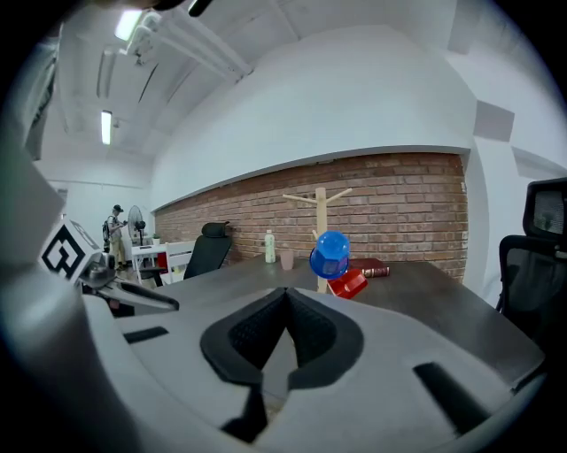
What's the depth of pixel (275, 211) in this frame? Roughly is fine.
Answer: 107 centimeters
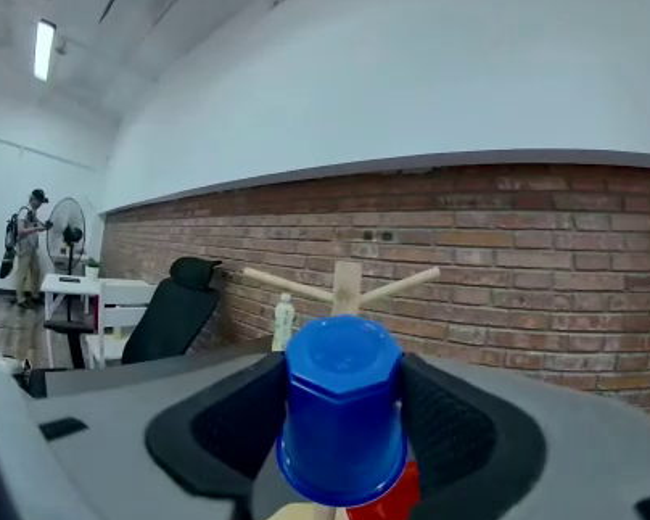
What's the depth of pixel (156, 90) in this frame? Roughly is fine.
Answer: 223 centimeters
